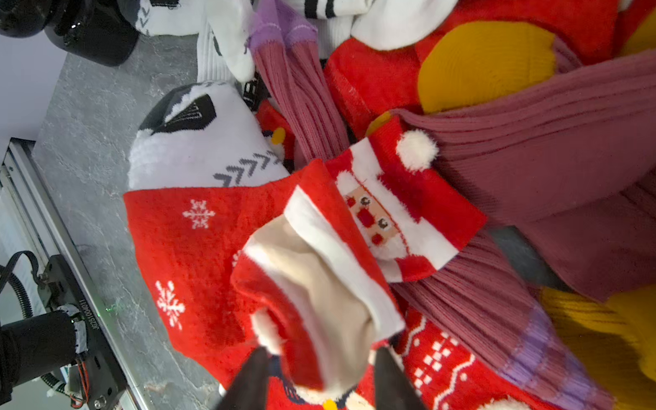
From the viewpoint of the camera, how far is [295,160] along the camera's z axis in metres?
0.180

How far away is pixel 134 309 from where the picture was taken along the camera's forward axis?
0.990 ft

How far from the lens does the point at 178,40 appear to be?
273 millimetres

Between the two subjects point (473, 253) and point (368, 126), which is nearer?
point (473, 253)

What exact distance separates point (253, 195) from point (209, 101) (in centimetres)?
8.8

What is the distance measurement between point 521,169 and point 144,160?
20.2 centimetres

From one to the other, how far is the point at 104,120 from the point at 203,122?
0.240 m

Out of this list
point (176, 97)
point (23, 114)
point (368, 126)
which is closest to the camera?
point (368, 126)

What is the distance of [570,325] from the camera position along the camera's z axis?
14.0 cm

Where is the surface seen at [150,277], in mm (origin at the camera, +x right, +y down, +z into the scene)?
(-93, 35, 143)

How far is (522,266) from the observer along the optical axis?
6.29 inches

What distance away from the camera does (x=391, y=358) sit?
0.081 meters

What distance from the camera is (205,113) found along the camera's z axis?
187 millimetres

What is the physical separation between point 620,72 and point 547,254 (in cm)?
8.8

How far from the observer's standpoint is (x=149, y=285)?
0.144 m

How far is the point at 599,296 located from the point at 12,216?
0.683 metres

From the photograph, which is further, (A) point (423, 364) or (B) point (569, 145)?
(A) point (423, 364)

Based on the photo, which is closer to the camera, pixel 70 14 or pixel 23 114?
pixel 70 14

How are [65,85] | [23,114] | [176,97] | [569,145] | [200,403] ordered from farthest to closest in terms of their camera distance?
[23,114]
[65,85]
[200,403]
[176,97]
[569,145]

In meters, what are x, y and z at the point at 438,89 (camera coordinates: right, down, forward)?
(0.054, -0.052, 0.140)

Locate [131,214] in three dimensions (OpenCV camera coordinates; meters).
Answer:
(-0.105, 0.005, 0.146)

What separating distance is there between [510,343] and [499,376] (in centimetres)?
2.1

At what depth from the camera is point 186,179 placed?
0.161m
